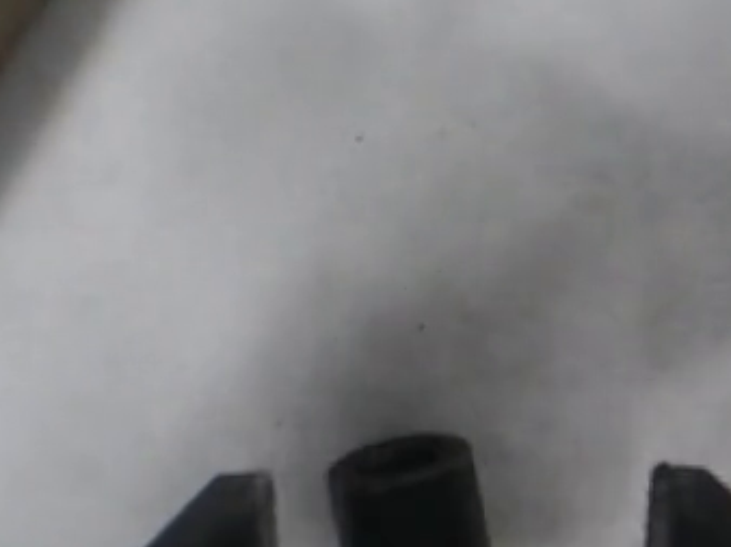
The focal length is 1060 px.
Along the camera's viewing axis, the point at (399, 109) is 127 mm out.
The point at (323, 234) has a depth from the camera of 129 mm.
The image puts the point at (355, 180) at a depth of 128 mm.
